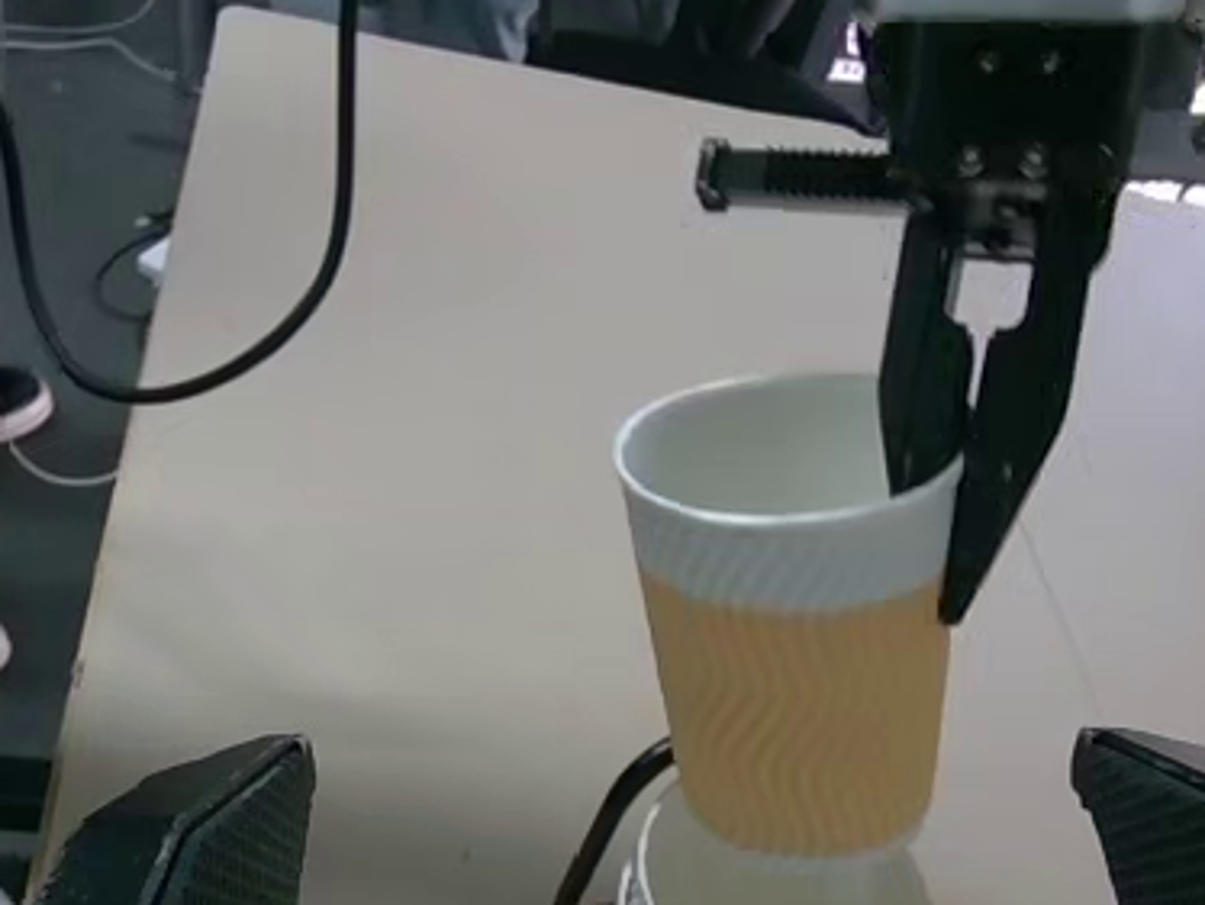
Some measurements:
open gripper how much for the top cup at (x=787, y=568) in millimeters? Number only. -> 53
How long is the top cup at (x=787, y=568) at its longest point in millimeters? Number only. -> 98
